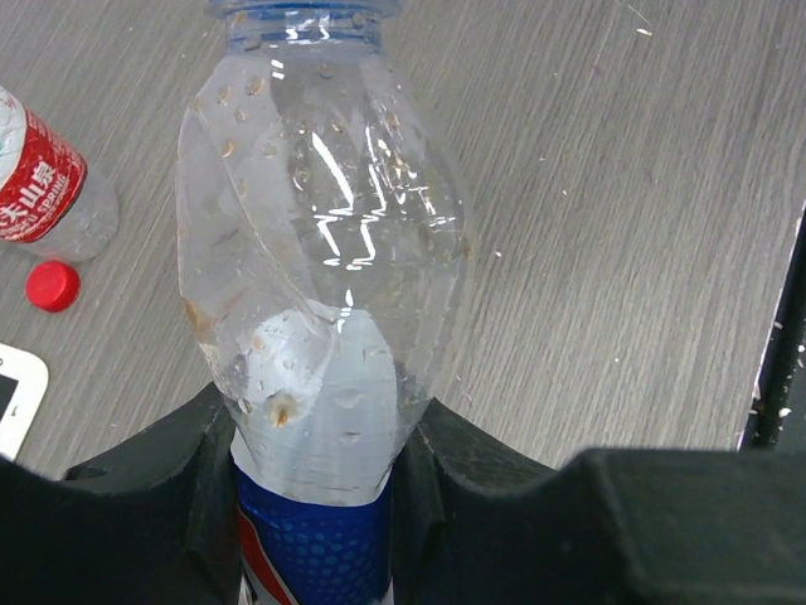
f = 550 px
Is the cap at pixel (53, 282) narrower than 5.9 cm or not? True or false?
true
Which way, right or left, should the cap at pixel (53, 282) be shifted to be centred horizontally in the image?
right
